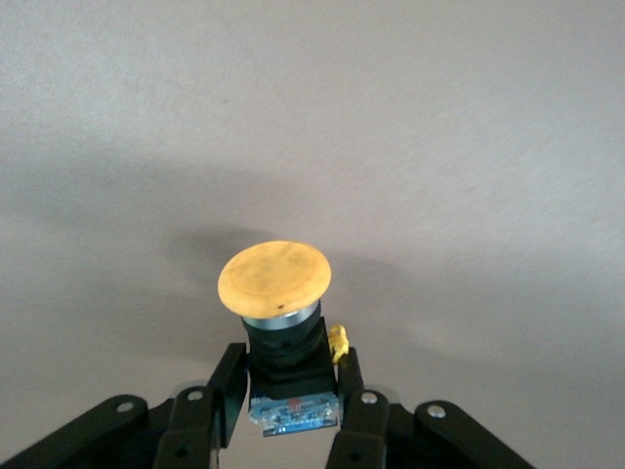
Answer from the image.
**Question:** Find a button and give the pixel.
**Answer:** (274,277)

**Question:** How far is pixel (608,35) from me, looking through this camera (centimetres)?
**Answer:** Approximately 17.2 cm

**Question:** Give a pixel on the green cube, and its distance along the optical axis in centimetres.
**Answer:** Not in frame

